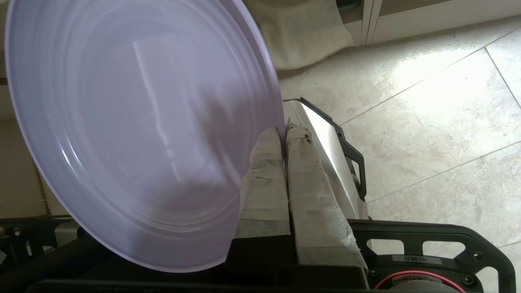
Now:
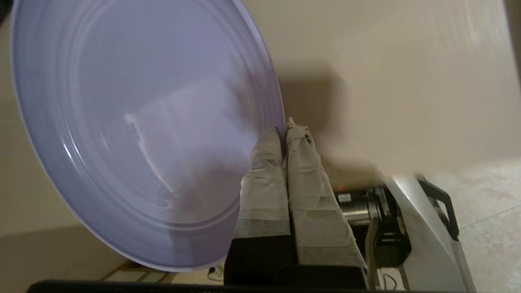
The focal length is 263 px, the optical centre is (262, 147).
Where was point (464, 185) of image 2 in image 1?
[379, 159]
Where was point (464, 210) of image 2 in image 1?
[376, 183]
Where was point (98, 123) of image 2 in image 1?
out of view
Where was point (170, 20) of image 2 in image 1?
out of view
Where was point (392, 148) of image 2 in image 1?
out of view
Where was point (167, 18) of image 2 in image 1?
out of view
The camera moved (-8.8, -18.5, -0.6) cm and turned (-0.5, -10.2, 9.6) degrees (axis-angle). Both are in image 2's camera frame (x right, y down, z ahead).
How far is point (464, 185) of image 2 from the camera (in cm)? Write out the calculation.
Same point in image 1: (379, 159)
Lens distortion: small
Corrected for the turn = (379, 159) rotated by (0.5, 10.2, -9.6) degrees = (441, 132)
Shift in y = 132 - 185 = -53 px
Pixels from centre = 132 - 147 = -15 px
Depth = (focal length · move down - pixels from centre · move ahead) / shift = (263 · (-18.5) - (-15) · (-0.6)) / (-53) = (-4865.5 - 9) / (-53) = -4874.5 / (-53) = 92.0 cm
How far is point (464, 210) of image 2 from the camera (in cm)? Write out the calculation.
Same point in image 1: (376, 183)
Lens distortion: small
Corrected for the turn = (376, 183) rotated by (0.5, 10.2, -9.6) degrees = (442, 159)
Shift in y = 159 - 210 = -51 px
Pixels from centre = 159 - 147 = 12 px
Depth = (focal length · move down - pixels from centre · move ahead) / shift = (263 · (-18.5) - 12 · (-0.6)) / (-51) = (-4865.5 - (-7.2)) / (-51) = -4858.3 / (-51) = 95.3 cm
